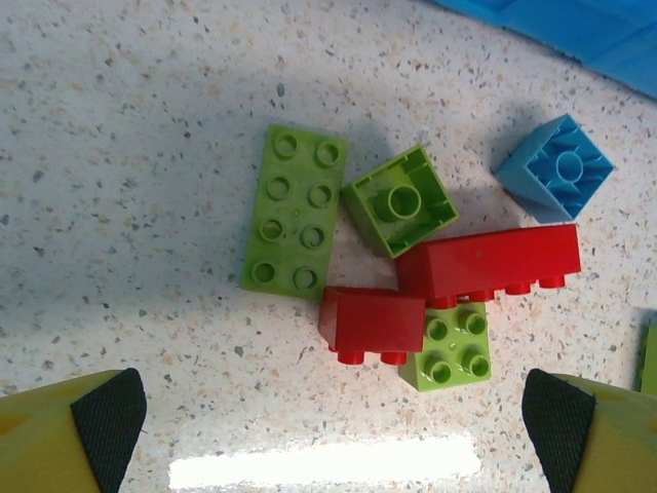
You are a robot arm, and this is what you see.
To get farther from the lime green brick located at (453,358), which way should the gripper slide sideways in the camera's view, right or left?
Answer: Left.
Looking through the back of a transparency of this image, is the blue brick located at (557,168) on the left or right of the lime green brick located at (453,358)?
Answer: Left.
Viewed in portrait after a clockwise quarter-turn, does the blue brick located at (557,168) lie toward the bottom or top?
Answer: Bottom.
